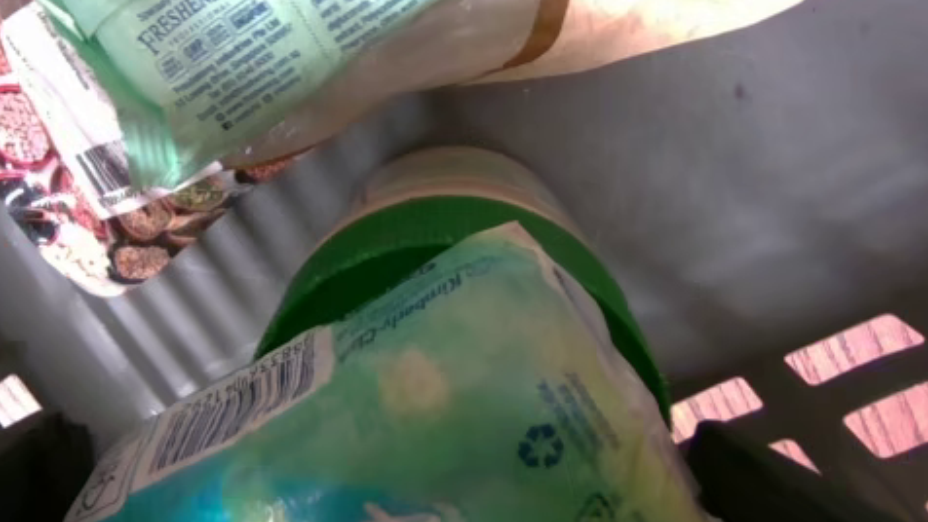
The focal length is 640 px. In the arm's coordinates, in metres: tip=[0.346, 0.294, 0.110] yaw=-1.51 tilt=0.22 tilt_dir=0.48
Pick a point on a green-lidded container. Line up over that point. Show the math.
Green-lidded container: at (453, 191)
Going straight down, the gripper lands at: (406, 265)
Error right in the picture ~ 0.011 m
Error up in the picture ~ 0.033 m
Picture right, in the arm's axes = (cos(yaw), sin(yaw)) = (cos(-1.51), sin(-1.51)) = (0.061, -0.998)
Picture up, in the arm's axes = (-sin(yaw), cos(yaw)) = (0.998, 0.061)
Move = error right * picture right + error up * picture up = 0.011 * (0.061, -0.998) + 0.033 * (0.998, 0.061) = (0.034, -0.009) m
Goal = tip + move = (0.346, 0.294) + (0.034, -0.009) = (0.380, 0.285) m
Length of the move = sqrt(0.034**2 + (-0.009)**2) = 0.035 m
Already lined up (within 0.02 m)? 0.035 >= 0.02, so no
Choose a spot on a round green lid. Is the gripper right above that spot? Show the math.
Round green lid: at (398, 236)
Going straight down, the gripper lands at: (406, 265)
Error right in the picture ~ 0.003 m
Error up in the picture ~ 0.030 m
Picture right, in the arm's axes = (cos(yaw), sin(yaw)) = (cos(-1.51), sin(-1.51)) = (0.061, -0.998)
Picture up, in the arm's axes = (-sin(yaw), cos(yaw)) = (0.998, 0.061)
Move = error right * picture right + error up * picture up = 0.003 * (0.061, -0.998) + 0.030 * (0.998, 0.061) = (0.030, -0.001) m
Goal = tip + move = (0.346, 0.294) + (0.030, -0.001) = (0.376, 0.293) m
Length of the move = sqrt(0.030**2 + (-0.001)**2) = 0.030 m
Lined up (within 0.02 m)? 0.030 >= 0.02, so no
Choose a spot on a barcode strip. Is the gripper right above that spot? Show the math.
Barcode strip: at (264, 390)
Going straight down, the gripper lands at: (406, 265)
Error right in the picture ~ -0.013 m
Error up in the picture ~ 0.016 m (as if seen from straight overhead; perspective puts the point's pixel below the landing spot)
Picture right, in the arm's axes = (cos(yaw), sin(yaw)) = (cos(-1.51), sin(-1.51)) = (0.061, -0.998)
Picture up, in the arm's axes = (-sin(yaw), cos(yaw)) = (0.998, 0.061)
Move = error right * picture right + error up * picture up = -0.013 * (0.061, -0.998) + 0.016 * (0.998, 0.061) = (0.015, 0.014) m
Goal = tip + move = (0.346, 0.294) + (0.015, 0.014) = (0.361, 0.308) m
Length of the move = sqrt(0.015**2 + 0.014**2) = 0.021 m
Lined up (within 0.02 m)? 0.021 >= 0.02, so no
